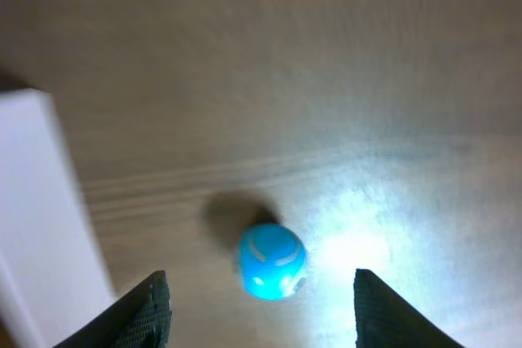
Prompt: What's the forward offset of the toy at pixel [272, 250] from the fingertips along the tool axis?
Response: 11.8 cm

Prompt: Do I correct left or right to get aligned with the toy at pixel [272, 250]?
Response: right

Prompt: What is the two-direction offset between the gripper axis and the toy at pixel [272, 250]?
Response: 1.3 cm to the right, 7.9 cm down

